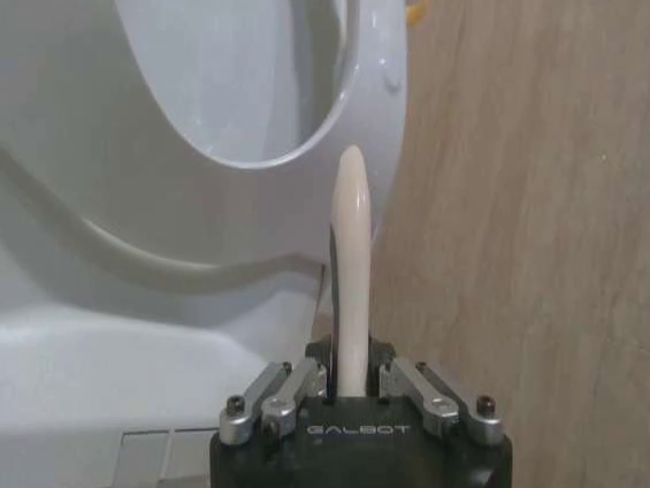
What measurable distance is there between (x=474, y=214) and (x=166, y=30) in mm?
522

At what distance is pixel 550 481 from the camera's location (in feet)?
1.684

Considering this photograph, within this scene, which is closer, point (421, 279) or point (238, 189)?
point (238, 189)

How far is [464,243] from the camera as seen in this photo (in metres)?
0.651

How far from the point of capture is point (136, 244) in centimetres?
27.6

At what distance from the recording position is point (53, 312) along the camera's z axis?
0.256 m

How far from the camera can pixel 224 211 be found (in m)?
0.294

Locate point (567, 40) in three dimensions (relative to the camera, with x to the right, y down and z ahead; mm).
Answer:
(393, -246, 589)

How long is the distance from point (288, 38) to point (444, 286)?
1.401 ft

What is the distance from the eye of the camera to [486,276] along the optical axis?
616 millimetres

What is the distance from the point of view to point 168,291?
30.9 centimetres

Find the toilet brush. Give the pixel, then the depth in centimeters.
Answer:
[351,268], 16.3 centimeters

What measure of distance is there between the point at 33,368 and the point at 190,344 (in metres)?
0.107

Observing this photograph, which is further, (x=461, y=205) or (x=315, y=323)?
(x=461, y=205)

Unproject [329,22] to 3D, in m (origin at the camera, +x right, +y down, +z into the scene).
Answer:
(0.005, -0.186, 0.416)

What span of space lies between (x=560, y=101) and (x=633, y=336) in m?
0.282

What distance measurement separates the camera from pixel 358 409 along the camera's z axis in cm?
13.2

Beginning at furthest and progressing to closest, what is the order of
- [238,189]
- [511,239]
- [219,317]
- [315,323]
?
[511,239], [315,323], [219,317], [238,189]
